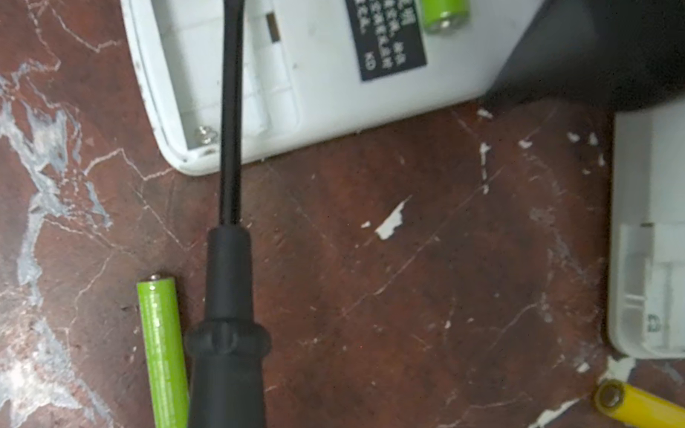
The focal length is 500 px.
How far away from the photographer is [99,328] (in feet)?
0.419

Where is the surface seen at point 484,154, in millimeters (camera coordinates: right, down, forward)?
(38, -15, 163)

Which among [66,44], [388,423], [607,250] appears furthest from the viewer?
[607,250]

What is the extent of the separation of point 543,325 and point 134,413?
124mm

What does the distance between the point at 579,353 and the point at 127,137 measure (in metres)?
0.147

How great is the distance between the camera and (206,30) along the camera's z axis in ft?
0.417

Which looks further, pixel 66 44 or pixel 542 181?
pixel 542 181

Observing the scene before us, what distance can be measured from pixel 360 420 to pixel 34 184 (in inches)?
4.46

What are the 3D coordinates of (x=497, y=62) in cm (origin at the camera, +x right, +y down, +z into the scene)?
(3.6, -3.4, 14.5)

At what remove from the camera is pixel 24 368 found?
4.77 inches

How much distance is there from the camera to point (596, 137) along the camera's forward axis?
0.569 feet

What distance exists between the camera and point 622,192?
6.56 inches

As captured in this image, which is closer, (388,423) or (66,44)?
(66,44)

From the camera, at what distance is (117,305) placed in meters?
0.130

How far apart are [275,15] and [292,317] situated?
75 mm

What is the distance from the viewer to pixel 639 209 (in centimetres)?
16.2

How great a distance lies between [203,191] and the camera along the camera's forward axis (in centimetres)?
13.8

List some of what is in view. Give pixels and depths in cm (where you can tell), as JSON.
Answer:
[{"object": "yellow battery", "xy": [675, 424], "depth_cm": 16.8}, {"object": "screwdriver", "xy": [223, 319]}]
